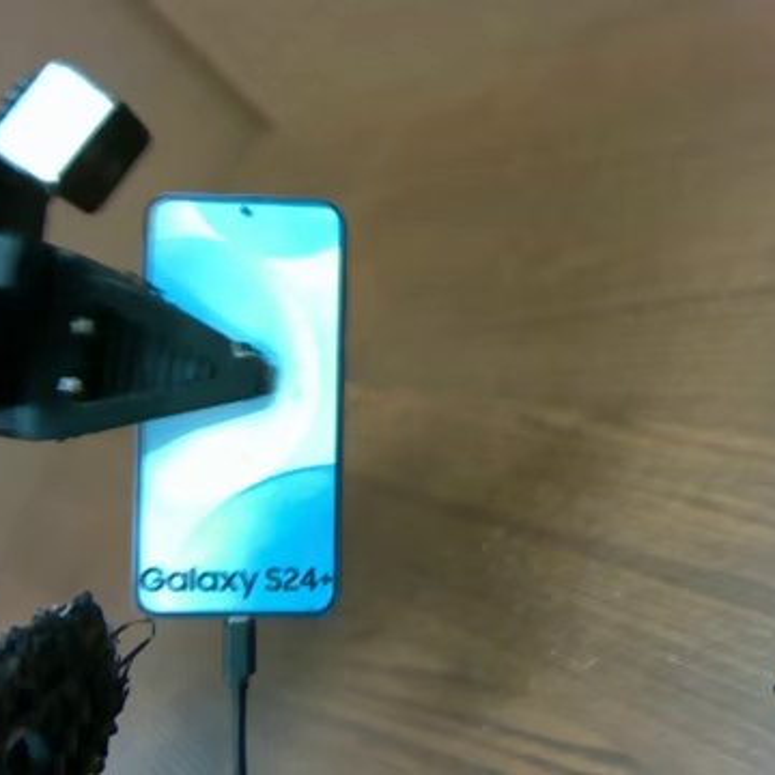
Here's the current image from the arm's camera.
how far is the phone at (235, 502) away from the gripper tips
Reply in plain English.
Answer:
Estimated at 0.187 meters.
